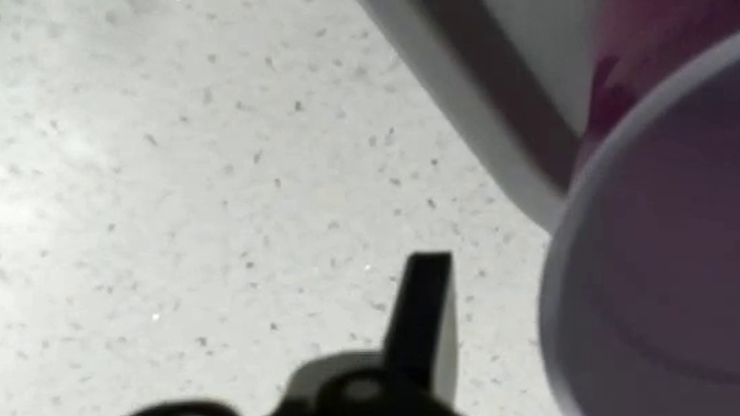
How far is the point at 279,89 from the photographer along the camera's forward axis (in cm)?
25.2

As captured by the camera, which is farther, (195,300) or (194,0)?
(195,300)

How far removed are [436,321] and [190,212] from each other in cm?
14.9

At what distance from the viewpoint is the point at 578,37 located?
22.9cm

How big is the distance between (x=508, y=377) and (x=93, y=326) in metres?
0.117

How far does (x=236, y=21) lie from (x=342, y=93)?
30 millimetres

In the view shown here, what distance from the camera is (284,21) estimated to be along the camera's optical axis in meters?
0.242

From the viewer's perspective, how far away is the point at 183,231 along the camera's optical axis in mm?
277

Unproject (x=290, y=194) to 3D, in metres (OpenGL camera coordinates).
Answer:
(-0.020, 0.004, -0.267)

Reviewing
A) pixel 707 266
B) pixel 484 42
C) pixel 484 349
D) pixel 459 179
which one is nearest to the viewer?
pixel 707 266

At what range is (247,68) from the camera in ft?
0.820

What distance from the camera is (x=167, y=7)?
24.4 cm

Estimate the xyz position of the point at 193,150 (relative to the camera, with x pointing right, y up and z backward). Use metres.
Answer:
(-0.044, 0.015, -0.263)

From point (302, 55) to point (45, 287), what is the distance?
0.335ft

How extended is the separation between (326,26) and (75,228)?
91 millimetres

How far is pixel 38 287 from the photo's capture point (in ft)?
0.957

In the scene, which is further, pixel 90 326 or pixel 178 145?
pixel 90 326

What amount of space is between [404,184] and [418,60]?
4.3 cm

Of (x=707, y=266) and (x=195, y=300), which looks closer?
(x=707, y=266)

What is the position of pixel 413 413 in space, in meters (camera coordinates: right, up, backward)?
(0.005, -0.023, -0.114)

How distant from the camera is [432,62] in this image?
0.228 m

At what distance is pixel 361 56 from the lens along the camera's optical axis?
245 millimetres

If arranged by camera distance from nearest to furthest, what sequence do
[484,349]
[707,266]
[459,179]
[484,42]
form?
[707,266], [484,42], [459,179], [484,349]
